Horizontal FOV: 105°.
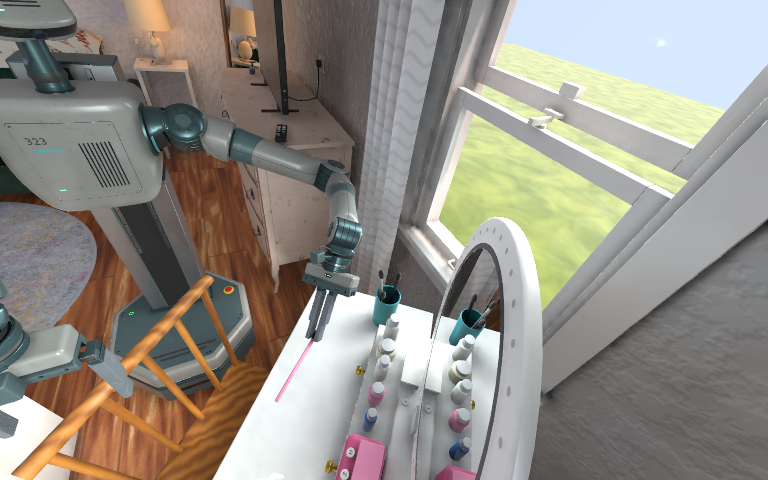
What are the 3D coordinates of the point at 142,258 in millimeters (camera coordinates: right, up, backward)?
(-966, -74, -1176)

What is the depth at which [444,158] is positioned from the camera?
943 millimetres

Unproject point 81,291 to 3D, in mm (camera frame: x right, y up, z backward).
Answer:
(-1718, -293, -1669)

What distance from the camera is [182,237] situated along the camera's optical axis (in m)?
1.195

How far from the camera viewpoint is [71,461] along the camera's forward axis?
22.17 inches

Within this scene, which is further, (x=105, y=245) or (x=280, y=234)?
(x=105, y=245)

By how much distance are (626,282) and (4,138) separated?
1.319 meters

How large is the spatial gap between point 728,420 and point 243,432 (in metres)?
0.878

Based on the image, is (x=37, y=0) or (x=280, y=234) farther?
(x=280, y=234)

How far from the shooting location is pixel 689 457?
501 millimetres

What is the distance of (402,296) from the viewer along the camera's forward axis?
1361 mm

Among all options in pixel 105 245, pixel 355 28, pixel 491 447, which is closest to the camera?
pixel 491 447

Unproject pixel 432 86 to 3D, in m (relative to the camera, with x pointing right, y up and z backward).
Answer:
(0.143, 0.452, -0.865)

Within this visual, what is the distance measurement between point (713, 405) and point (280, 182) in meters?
1.458

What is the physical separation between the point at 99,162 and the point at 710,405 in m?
1.357

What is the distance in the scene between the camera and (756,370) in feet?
1.349

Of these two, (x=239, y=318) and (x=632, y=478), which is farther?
(x=239, y=318)

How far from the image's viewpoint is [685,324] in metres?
0.470

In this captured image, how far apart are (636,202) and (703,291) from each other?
16.5 centimetres

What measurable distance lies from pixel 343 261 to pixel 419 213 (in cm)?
51.1

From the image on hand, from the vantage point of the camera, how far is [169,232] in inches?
45.54

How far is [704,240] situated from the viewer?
42.0 centimetres

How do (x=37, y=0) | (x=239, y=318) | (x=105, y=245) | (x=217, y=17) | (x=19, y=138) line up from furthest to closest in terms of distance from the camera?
(x=217, y=17) > (x=105, y=245) > (x=239, y=318) > (x=19, y=138) > (x=37, y=0)
